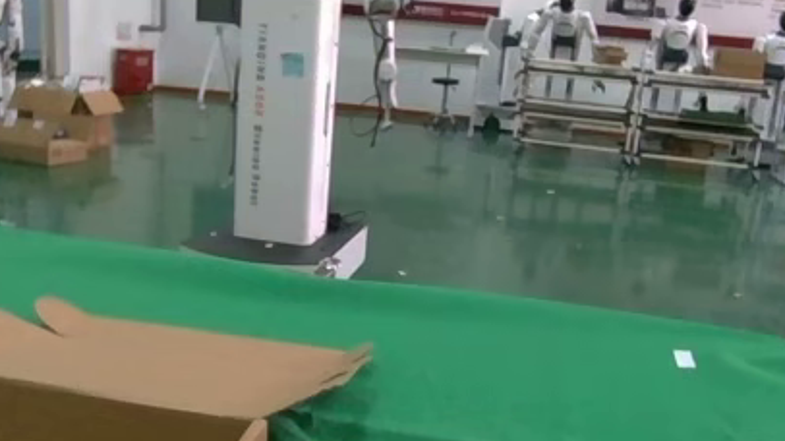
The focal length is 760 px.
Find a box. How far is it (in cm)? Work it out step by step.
Location: (733, 62)
Endpoints: (713, 60), (765, 66)
Size in the image = sqrt((765 - 713)^2 + (66 - 60)^2) = 52 px
Real size: about 38.0 cm
Depth = focal length * real size / size in the image = 760 * 38.0 / 52 = 555.4 cm
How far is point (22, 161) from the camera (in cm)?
470.7
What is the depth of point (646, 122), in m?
5.922
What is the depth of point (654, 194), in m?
5.083
